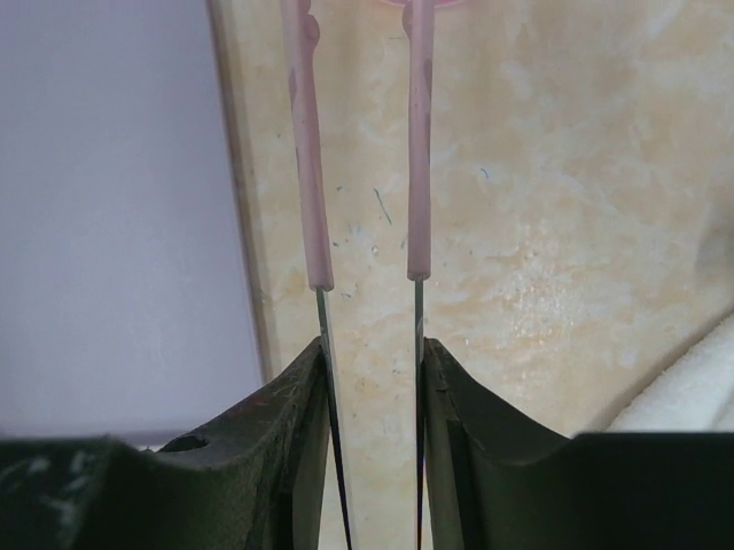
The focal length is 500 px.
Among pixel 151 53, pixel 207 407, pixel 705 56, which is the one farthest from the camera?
pixel 207 407

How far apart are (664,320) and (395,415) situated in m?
0.19

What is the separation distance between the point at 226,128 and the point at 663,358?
31.6 cm

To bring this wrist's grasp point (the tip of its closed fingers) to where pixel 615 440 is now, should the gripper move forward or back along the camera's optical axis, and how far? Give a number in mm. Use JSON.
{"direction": "back", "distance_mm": 116}

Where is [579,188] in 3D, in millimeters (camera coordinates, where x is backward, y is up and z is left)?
(-298, 53, -131)

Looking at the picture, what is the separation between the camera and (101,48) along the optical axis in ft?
1.03

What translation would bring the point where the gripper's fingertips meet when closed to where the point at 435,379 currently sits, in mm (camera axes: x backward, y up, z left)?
(42, -1, -11)

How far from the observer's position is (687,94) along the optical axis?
0.28m

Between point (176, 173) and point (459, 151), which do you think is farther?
point (176, 173)

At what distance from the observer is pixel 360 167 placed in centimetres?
31.1

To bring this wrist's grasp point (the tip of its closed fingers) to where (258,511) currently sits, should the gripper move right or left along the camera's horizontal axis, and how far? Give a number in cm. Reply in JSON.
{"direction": "left", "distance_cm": 1.7}

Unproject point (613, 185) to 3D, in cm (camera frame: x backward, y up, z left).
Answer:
(-29.5, 5.5, -15.1)

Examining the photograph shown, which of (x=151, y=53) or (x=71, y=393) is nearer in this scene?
(x=151, y=53)

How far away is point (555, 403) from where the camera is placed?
32.5cm

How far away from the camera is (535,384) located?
1.062 ft

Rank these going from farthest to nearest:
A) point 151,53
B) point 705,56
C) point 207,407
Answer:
point 207,407 > point 151,53 > point 705,56

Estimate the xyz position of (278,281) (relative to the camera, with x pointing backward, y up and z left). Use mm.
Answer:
(-330, -4, 58)

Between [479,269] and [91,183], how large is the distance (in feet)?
0.85

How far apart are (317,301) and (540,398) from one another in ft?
0.53

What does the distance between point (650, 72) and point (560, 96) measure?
5.4cm

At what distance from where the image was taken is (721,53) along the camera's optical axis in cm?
27.5

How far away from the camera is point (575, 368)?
31.9 centimetres

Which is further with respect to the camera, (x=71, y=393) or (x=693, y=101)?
(x=71, y=393)

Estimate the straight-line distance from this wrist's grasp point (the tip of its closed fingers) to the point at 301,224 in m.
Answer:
0.19

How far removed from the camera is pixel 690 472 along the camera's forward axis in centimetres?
3.1

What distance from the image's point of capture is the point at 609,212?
298 mm

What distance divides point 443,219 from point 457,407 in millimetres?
231
